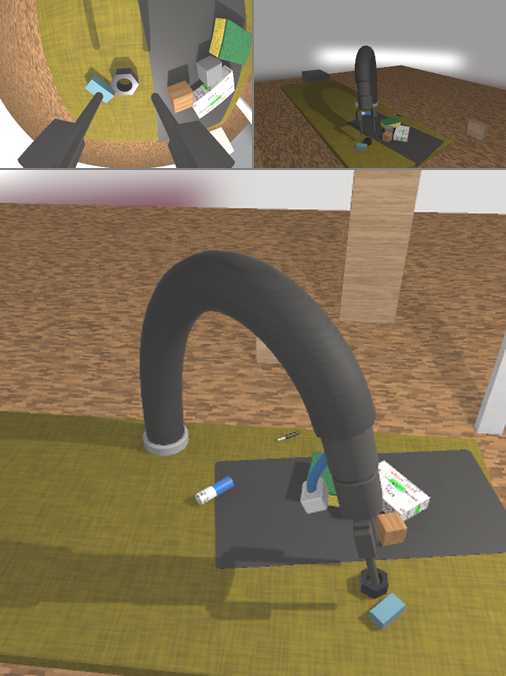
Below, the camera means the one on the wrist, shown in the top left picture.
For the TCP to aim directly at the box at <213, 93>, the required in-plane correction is 6.7 inches to the right and 0.6 inches down.
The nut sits 1.8 inches from the gripper's fingertips.
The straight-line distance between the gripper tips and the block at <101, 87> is 2.3 inches.
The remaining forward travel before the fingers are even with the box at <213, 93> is 1.0 inches.
